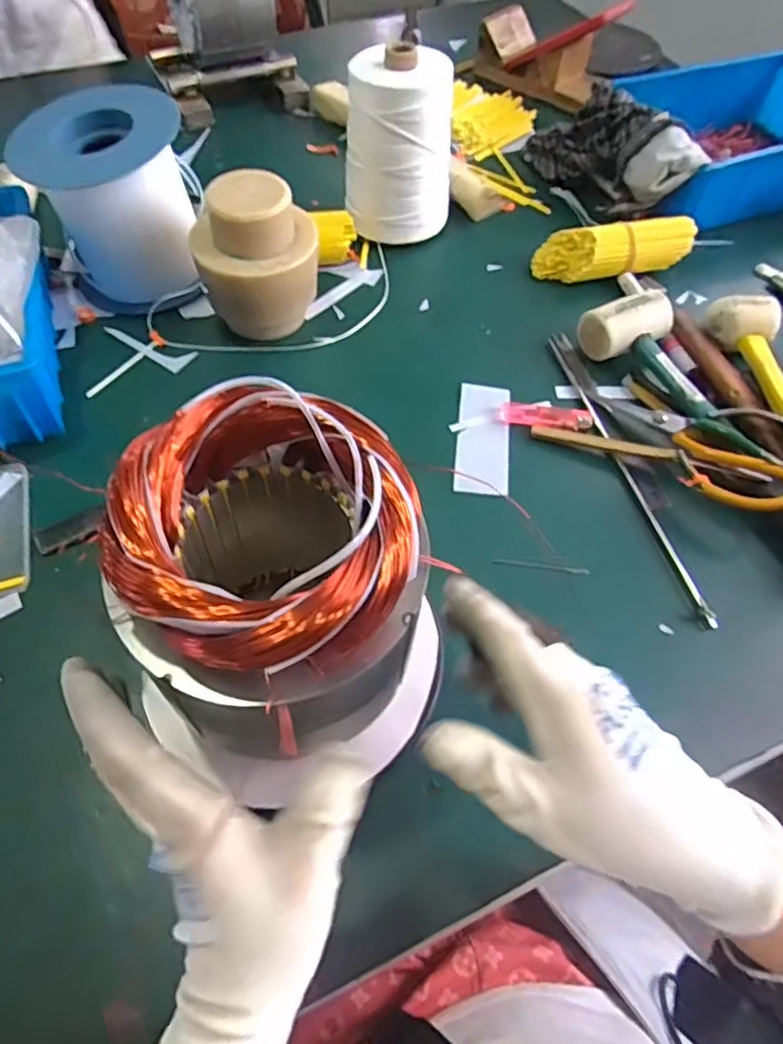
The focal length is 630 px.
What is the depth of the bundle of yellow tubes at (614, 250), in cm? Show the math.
Edge pixels: (530, 262), (695, 239)
True size ≈ 17.4 cm
Apparent size = √((695 − 530)² + (262 − 239)²) = 167 px
Depth = focal length × true size ÷ apparent size = 630 × 17.4 ÷ 167 = 65.6 cm
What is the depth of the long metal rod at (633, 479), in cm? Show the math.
Edge pixels: (558, 333), (717, 624)
True size ≈ 28.0 cm
Apparent size = √((717 − 558)² + (624 − 333)²) = 332 px
Depth = focal length × true size ÷ apparent size = 630 × 28.0 ÷ 332 = 53.1 cm
